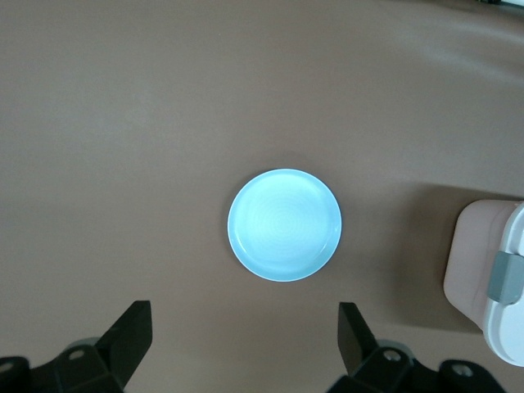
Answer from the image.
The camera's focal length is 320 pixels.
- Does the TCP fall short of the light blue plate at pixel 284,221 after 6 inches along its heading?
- yes
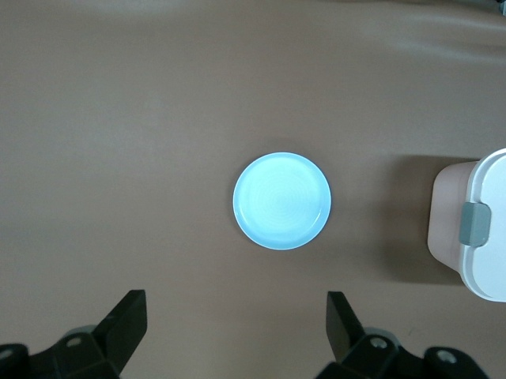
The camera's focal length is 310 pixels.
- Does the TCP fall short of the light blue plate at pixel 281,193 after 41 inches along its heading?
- no
